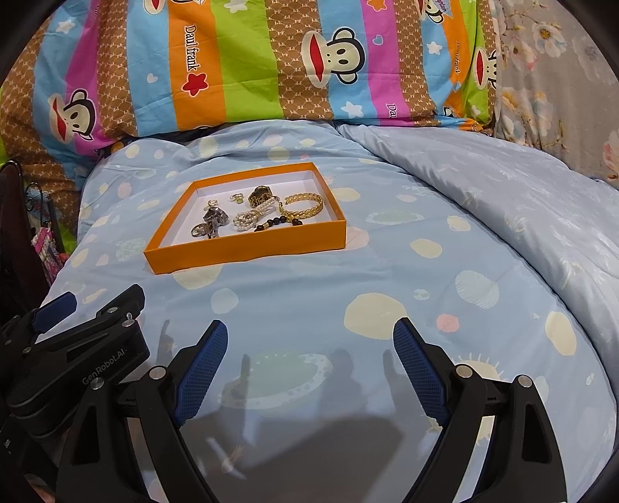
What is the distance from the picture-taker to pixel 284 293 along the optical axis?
19.2 centimetres

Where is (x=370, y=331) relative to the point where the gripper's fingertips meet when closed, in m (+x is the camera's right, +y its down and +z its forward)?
(0.041, 0.013, 0.031)

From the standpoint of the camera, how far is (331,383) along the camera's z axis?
0.435ft

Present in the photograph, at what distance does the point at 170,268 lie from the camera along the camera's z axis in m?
0.216

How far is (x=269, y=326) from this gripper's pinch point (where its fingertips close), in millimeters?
51

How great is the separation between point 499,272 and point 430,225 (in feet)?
0.336

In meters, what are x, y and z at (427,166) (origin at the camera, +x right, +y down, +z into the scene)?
(0.197, -0.158, 0.351)

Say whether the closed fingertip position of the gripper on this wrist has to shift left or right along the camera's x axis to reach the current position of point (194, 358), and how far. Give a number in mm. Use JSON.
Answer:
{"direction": "left", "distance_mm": 45}

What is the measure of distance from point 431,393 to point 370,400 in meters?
0.066

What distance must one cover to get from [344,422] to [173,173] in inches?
24.14

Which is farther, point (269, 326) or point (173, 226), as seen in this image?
point (173, 226)

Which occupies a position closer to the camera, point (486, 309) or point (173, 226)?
point (486, 309)

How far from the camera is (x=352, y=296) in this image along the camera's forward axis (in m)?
0.185

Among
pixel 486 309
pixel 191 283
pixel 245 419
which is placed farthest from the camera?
pixel 191 283

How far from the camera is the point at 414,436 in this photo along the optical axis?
0.099 metres

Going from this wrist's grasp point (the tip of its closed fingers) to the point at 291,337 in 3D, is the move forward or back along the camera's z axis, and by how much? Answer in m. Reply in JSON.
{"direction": "forward", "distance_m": 0.031}

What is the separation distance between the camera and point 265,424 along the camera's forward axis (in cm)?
11.3

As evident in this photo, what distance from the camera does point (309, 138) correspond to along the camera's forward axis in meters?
0.508

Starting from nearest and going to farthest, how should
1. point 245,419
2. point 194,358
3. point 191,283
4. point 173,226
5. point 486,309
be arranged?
1. point 194,358
2. point 245,419
3. point 486,309
4. point 191,283
5. point 173,226

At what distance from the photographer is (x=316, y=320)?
17.1 cm

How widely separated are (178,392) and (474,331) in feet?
0.621

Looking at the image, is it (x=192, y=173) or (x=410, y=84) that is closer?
(x=192, y=173)

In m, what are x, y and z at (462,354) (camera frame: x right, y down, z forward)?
(0.107, 0.066, 0.135)

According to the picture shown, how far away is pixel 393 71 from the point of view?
0.556 metres

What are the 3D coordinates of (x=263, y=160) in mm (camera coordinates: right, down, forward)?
(-102, -214, 477)

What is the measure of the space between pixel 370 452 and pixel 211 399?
10.0cm

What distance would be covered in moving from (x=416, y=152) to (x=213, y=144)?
1.564 feet
